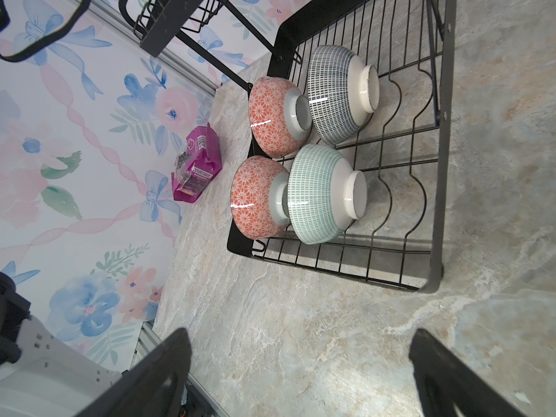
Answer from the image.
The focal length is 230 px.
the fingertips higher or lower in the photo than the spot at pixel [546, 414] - Higher
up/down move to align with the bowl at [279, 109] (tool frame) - 6 centimetres up
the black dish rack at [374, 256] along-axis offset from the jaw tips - 17 centimetres
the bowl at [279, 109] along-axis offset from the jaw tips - 30 centimetres
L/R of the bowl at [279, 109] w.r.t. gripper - Left
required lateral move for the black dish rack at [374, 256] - Right
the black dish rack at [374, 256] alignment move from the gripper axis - 8 centimetres to the right; 9 centimetres down
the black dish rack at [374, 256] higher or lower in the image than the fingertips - Higher
